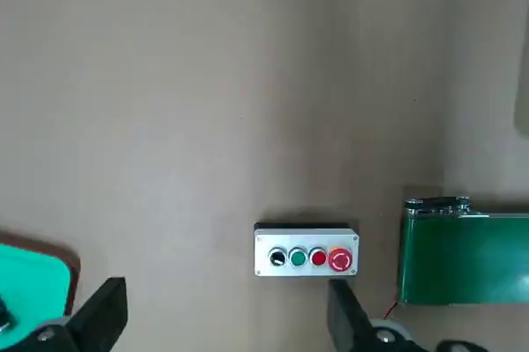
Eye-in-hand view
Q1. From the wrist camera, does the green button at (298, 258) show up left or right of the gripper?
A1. Going by the photo, right.

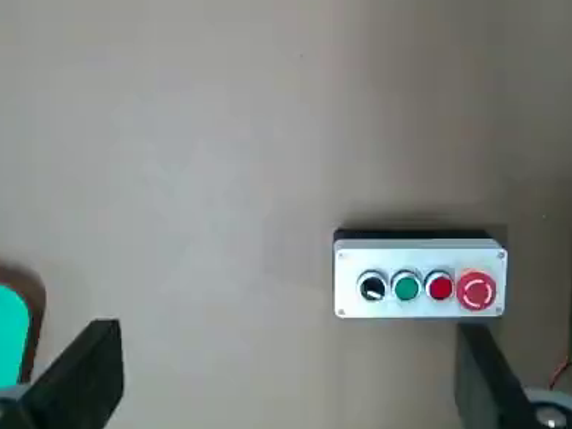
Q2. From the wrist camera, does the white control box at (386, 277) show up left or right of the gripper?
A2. Going by the photo, right.

